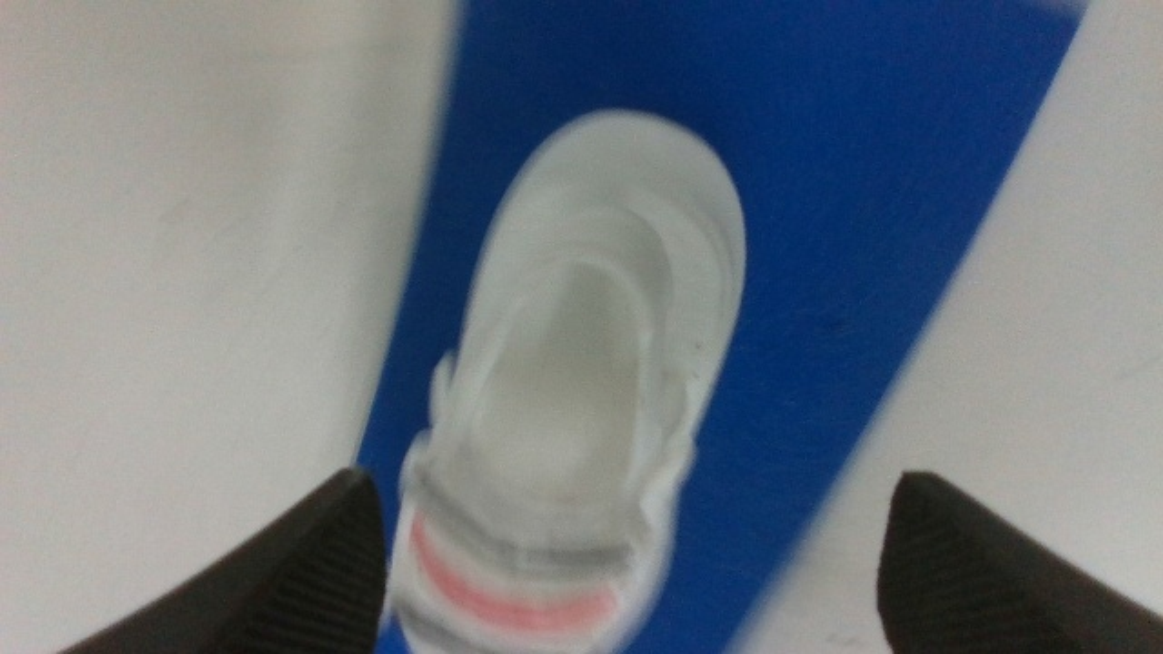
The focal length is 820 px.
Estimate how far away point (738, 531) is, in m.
0.175
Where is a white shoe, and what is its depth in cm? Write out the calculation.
Location: (547, 465)
Edge pixels: (446, 360), (697, 429)
Size in pixels = √((697 - 446)² + (429 - 360)²) = 260 px
Real size ≈ 5.5 cm
Depth = focal length · real size / size in pixels = 820 · 5.5 / 260 = 17.3 cm
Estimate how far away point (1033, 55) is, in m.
0.143
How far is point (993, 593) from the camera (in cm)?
9.1
